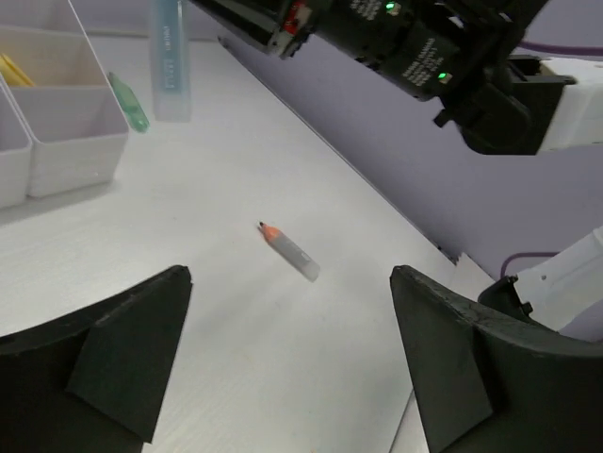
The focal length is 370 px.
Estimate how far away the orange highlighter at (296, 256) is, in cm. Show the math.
True size ≈ 10.6 cm
Edges: (259, 223), (318, 276)
Size in the image = √((318 - 259)² + (276 - 223)²) = 79 px
Distance from the camera = focal length · true size / size in the image = 370 · 10.6 / 79 = 49.6 cm
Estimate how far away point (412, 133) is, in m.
0.740
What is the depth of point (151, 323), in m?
0.112
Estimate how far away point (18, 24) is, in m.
0.356
